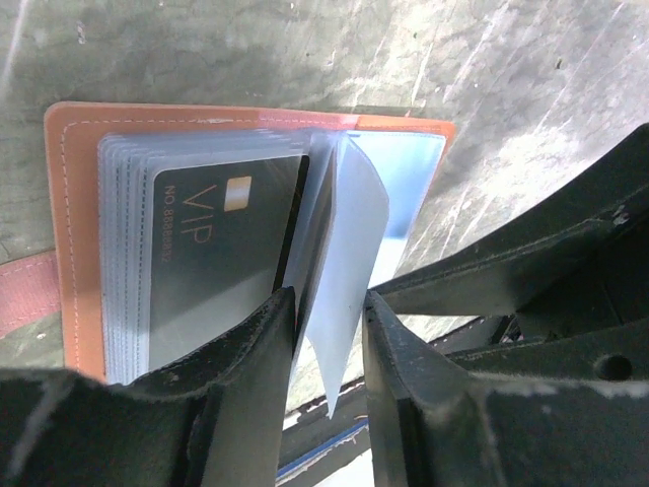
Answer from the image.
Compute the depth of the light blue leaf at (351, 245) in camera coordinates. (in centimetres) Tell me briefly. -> Around 15.5 cm.
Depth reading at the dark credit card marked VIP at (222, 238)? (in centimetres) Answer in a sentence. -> The dark credit card marked VIP at (222, 238) sits about 13.9 cm away.
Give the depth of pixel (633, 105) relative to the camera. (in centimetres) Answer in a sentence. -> It's 36.0 cm away.
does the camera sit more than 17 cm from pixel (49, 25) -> No.
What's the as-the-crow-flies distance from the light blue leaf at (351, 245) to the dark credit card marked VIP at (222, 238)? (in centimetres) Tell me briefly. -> About 4.4 cm apart.
